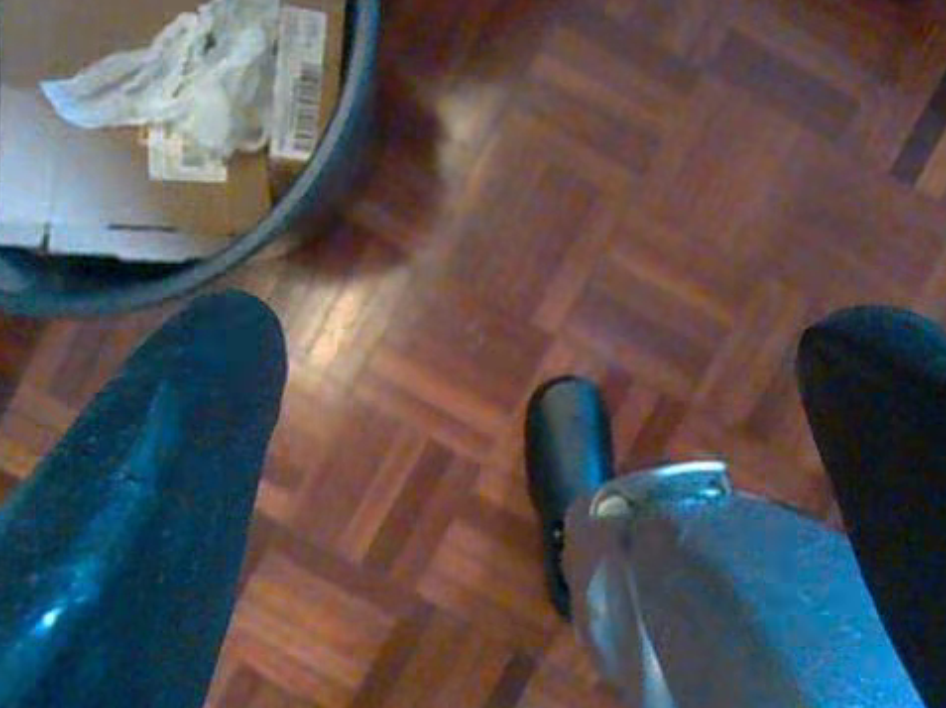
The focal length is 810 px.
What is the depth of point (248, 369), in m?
0.086
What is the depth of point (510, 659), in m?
0.660
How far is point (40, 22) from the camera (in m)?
0.474
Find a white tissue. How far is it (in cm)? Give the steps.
Position in the image: (199, 84)
Endpoints: (163, 29), (231, 155)
Size in pixels = sqrt((231 - 163)**2 + (155 - 29)**2) = 143 px
Physical size ~ 8.9 cm
Depth = focal length * physical size / size in pixels = 810 * 8.9 / 143 = 50.4 cm
